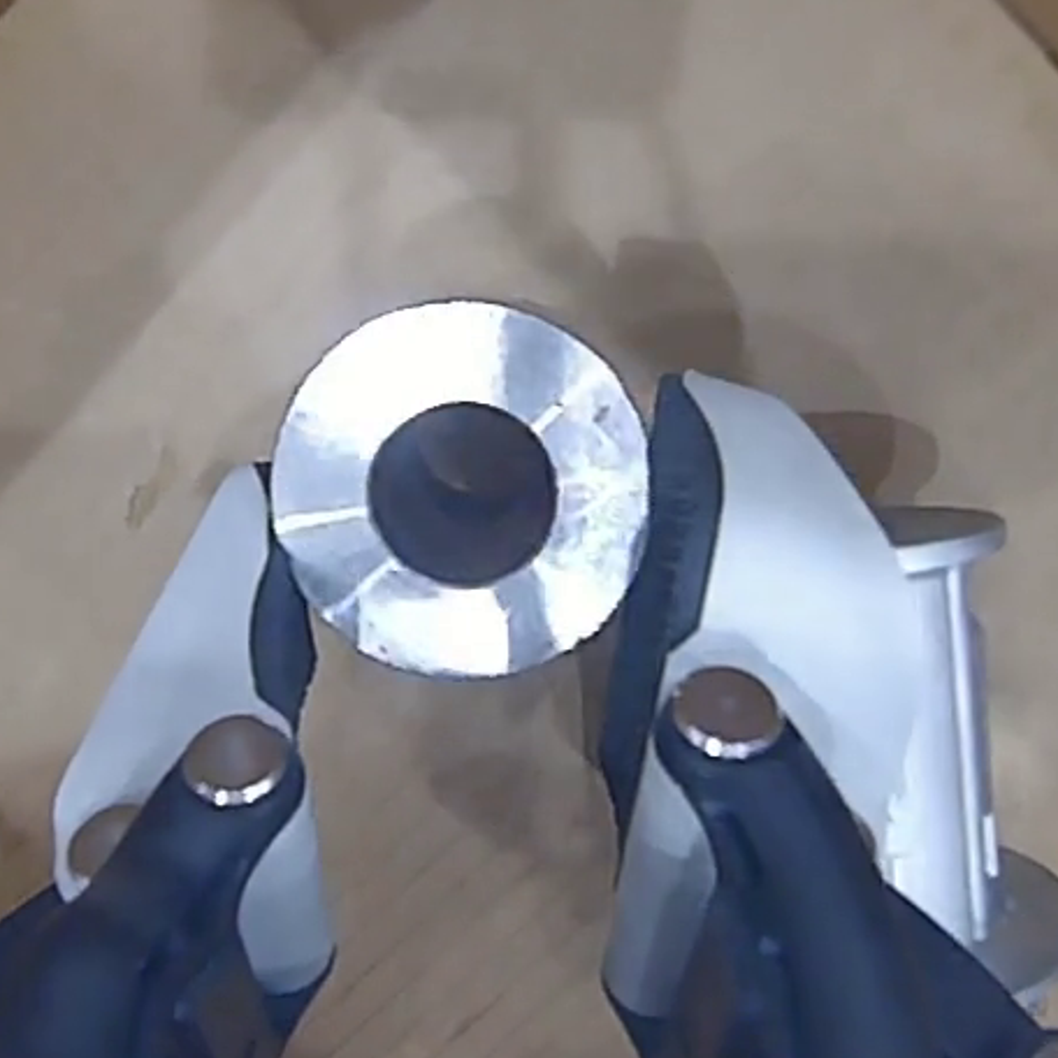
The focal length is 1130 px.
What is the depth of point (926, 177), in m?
0.162
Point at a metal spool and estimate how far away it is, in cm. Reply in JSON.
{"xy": [551, 428], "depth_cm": 11.3}
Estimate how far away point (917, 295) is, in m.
0.166
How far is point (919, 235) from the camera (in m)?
0.164
